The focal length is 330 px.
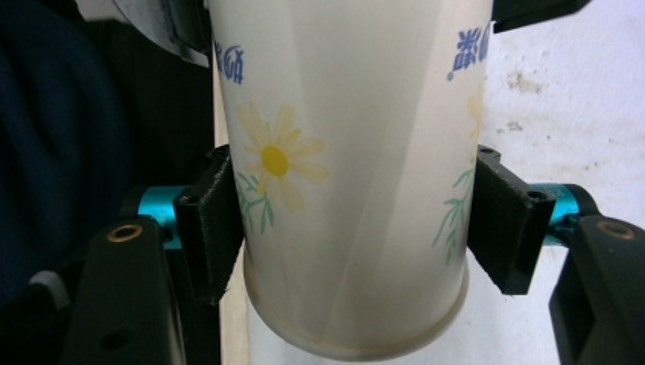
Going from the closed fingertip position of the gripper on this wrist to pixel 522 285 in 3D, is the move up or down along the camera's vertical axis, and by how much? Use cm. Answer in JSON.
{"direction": "down", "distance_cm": 1.9}

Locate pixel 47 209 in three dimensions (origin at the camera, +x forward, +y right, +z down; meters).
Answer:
(0.220, -0.184, 0.018)

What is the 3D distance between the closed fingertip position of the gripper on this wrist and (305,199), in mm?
42

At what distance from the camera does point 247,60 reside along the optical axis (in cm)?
6.7

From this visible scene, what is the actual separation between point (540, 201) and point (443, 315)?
0.129 feet

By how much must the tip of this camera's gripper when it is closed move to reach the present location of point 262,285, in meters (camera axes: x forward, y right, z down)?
(-0.023, -0.025, 0.022)

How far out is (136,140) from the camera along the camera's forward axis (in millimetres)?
296

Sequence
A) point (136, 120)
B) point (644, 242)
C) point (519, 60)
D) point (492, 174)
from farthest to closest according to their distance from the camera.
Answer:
1. point (136, 120)
2. point (519, 60)
3. point (492, 174)
4. point (644, 242)

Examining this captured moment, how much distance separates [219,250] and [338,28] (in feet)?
0.197

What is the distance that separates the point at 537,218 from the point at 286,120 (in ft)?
0.196

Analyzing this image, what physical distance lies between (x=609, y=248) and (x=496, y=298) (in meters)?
0.127

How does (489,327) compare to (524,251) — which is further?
(489,327)

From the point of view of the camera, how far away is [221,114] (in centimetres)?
19.3

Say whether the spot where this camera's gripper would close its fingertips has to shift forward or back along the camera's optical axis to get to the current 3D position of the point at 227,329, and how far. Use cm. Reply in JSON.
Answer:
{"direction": "forward", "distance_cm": 5.1}

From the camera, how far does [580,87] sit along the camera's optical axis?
0.676ft

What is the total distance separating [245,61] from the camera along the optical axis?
0.221 feet

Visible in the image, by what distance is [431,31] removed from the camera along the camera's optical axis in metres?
0.061

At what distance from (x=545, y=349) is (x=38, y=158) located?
324 mm

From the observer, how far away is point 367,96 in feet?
0.208

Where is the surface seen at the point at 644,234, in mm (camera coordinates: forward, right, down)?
(65, 63, 10)

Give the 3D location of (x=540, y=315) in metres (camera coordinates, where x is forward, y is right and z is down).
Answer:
(0.169, 0.113, 0.069)

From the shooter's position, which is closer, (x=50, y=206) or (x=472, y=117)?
(x=472, y=117)

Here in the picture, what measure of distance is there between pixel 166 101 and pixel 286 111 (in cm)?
28.8

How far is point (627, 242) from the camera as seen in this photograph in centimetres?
6.2

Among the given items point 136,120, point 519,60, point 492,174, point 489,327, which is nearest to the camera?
point 492,174

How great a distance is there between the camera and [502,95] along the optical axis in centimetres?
20.2

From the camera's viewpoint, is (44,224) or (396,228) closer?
(396,228)
